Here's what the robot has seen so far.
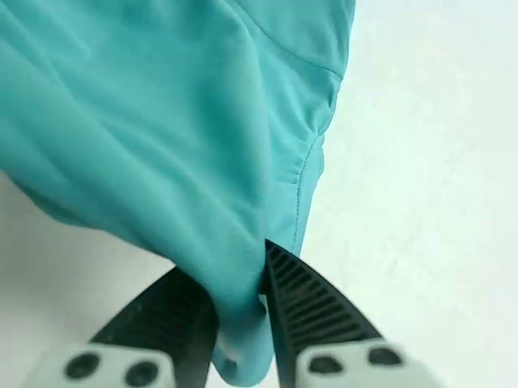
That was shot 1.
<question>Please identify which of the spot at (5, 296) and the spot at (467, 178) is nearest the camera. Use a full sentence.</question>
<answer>Between the spot at (5, 296) and the spot at (467, 178), the one more in the foreground is the spot at (5, 296).</answer>
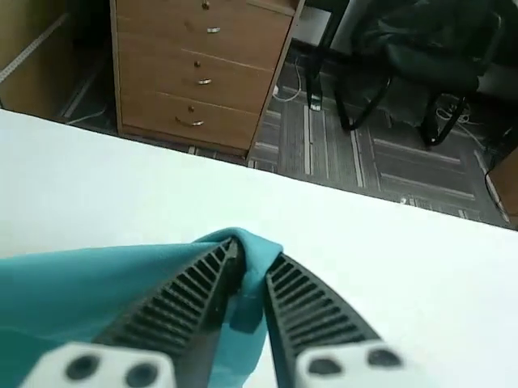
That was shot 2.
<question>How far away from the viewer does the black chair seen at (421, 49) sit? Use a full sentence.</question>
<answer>The black chair seen at (421, 49) is at a depth of 1608 mm.</answer>
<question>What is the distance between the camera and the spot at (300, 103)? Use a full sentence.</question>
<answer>Seen from the camera, the spot at (300, 103) lies at a depth of 1800 mm.</answer>
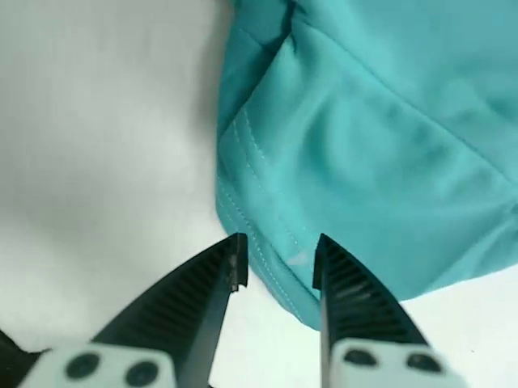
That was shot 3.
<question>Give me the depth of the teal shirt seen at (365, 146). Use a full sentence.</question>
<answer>In camera coordinates, the teal shirt seen at (365, 146) has a depth of 150 mm.</answer>
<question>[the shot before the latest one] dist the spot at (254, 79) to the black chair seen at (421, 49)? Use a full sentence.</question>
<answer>The real-world distance between the spot at (254, 79) and the black chair seen at (421, 49) is approximately 862 mm.</answer>
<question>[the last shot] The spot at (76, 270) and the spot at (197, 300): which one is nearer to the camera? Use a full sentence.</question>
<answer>In the depth comparison of the spot at (76, 270) and the spot at (197, 300), the closer one is the spot at (197, 300).</answer>
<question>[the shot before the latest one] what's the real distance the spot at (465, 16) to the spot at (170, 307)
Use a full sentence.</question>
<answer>Measured point to point, the spot at (465, 16) and the spot at (170, 307) are 1835 mm apart.</answer>
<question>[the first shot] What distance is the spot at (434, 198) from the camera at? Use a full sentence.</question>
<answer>The distance from the camera to the spot at (434, 198) comes out to 296 mm.</answer>
